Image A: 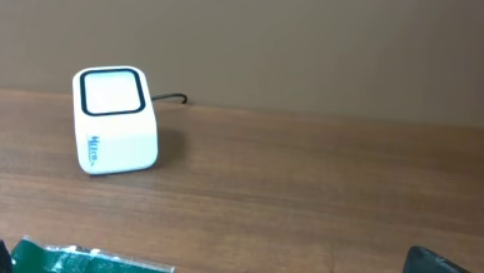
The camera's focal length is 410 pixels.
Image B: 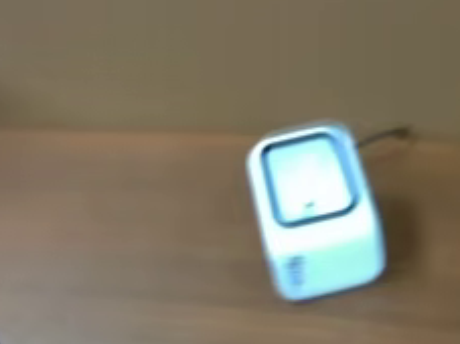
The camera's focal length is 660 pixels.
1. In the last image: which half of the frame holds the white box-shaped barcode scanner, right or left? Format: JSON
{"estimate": "right"}
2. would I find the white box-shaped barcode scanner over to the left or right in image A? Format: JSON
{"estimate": "left"}
